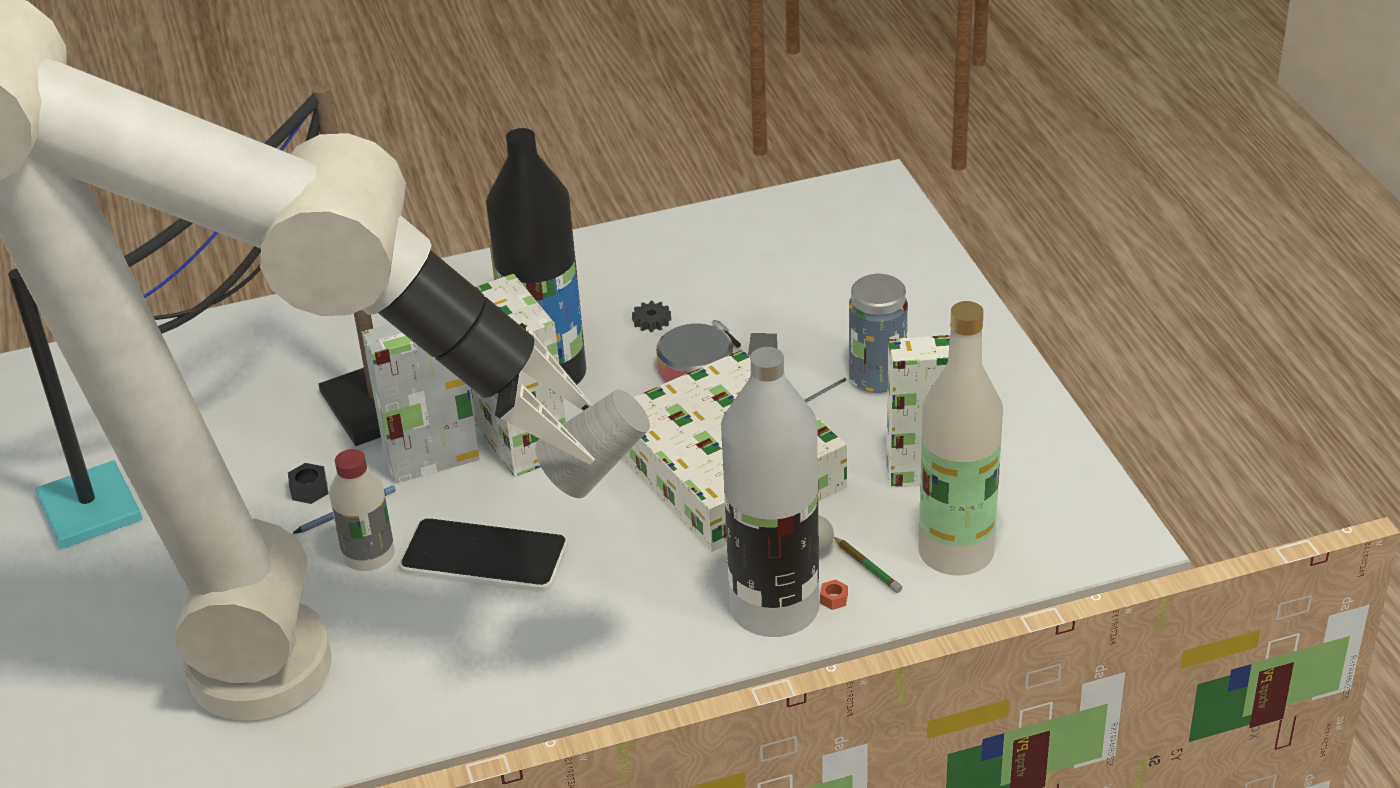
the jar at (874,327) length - 13 cm
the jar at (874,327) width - 6 cm
